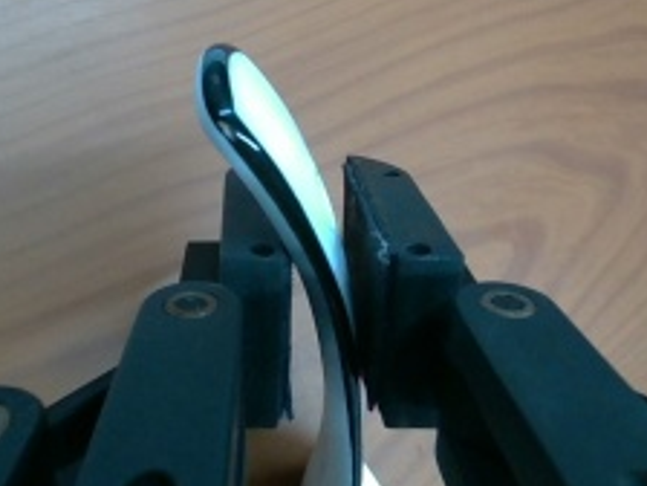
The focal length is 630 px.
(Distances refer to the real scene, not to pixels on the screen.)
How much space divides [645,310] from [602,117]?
6.7 cm

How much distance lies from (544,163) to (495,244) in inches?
1.36

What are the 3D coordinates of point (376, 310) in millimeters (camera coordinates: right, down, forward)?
(7, 9, 83)

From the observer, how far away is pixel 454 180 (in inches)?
6.78

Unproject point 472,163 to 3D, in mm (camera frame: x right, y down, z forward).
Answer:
(41, -22, 176)

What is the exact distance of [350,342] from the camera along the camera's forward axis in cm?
8.9

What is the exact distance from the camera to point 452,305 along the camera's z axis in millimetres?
78

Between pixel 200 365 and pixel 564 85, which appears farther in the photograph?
pixel 564 85

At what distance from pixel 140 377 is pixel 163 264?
6.3 cm

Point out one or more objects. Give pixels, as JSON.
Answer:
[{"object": "soup spoon", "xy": [316, 299]}]

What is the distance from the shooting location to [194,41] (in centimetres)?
13.0

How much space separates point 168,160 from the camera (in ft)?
0.410

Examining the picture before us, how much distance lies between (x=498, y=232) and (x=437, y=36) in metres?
0.057

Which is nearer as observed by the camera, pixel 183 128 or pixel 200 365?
pixel 200 365

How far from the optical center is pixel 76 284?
0.372ft

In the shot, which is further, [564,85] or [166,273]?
[564,85]

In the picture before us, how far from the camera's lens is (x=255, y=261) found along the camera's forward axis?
8.1 cm

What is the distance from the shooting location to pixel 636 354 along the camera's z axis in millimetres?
218
